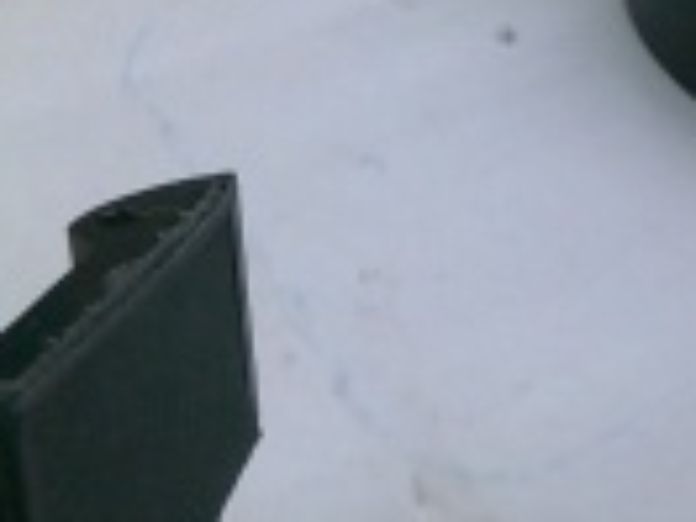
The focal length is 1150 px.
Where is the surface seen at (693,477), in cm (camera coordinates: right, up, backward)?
(6.9, -4.3, -22.2)

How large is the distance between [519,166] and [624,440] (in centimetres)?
7.8

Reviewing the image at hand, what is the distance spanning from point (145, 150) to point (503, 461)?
4.73 inches

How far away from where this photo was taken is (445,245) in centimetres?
26.4

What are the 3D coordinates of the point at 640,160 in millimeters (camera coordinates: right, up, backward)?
(73, 25, -276)

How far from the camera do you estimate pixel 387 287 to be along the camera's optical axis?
258mm

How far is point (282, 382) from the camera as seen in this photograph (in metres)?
0.245

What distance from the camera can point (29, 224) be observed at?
0.914ft

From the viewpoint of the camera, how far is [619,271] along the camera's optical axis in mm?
256

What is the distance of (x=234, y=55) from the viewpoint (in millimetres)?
310

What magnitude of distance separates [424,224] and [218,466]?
0.570 ft

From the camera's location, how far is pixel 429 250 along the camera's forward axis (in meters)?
0.264

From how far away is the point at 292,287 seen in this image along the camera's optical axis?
261 millimetres

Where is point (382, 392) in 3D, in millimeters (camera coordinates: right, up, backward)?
(8, -27, -242)

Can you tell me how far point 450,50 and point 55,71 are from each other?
0.332 ft

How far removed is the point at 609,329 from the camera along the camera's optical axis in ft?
0.806
